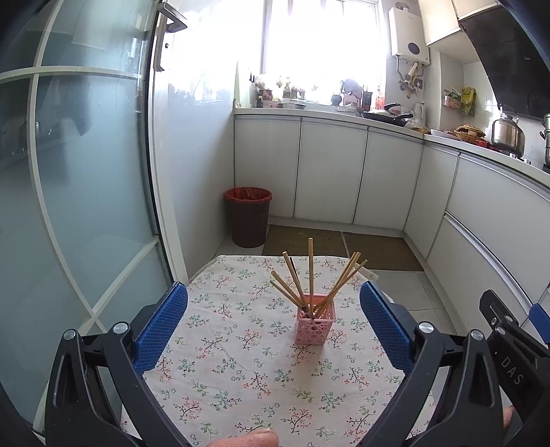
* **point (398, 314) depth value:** 3.0 in
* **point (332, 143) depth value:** 45.1 in
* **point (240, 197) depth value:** 49.9 in
